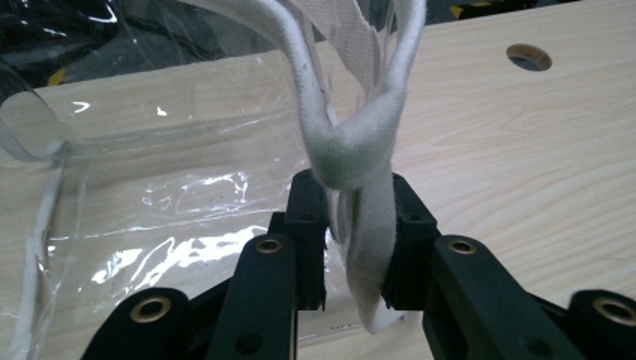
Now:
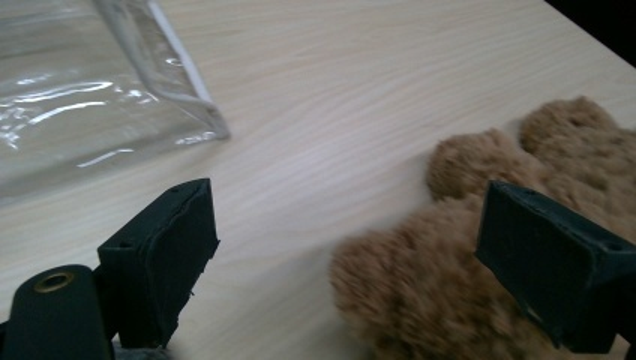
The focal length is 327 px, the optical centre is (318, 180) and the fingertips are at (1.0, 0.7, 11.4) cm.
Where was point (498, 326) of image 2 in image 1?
out of view
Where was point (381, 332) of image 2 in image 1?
out of view
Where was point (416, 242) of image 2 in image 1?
out of view
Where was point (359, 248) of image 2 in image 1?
out of view
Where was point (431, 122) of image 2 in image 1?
[610, 253]
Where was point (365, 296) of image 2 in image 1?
out of view
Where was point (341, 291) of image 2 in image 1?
out of view
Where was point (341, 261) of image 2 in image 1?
out of view
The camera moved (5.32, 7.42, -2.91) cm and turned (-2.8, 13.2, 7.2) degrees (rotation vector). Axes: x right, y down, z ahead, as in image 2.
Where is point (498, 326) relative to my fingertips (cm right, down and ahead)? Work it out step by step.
In image 1: out of view, so can't triangulate
Depth by eye ≈ 12.8 cm
Right of the camera = (x - centre x) × depth / focal length = (498 - 318) × 12.8 / 327 = 7.0 cm
Down from the camera = (y - centre y) × depth / focal length = (326 - 180) × 12.8 / 327 = 5.7 cm
From the fingertips = (right, down, depth) - fingertips = (7.0, 5.7, 12.8) - (1.0, 0.7, 11.4) = (6.0, 5.0, 1.4) cm
Would closing now pinch that exact spot? no
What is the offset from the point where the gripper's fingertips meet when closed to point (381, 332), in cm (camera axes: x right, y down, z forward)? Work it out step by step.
In image 1: out of view, so can't triangulate
Depth by eye ≈ 15.2 cm
Right of the camera = (x - centre x) × depth / focal length = (381 - 318) × 15.2 / 327 = 2.9 cm
Down from the camera = (y - centre y) × depth / focal length = (332 - 180) × 15.2 / 327 = 7.1 cm
From the fingertips = (right, down, depth) - fingertips = (2.9, 7.1, 15.2) - (1.0, 0.7, 11.4) = (1.9, 6.4, 3.8) cm
Would closing now pinch that exact spot? no
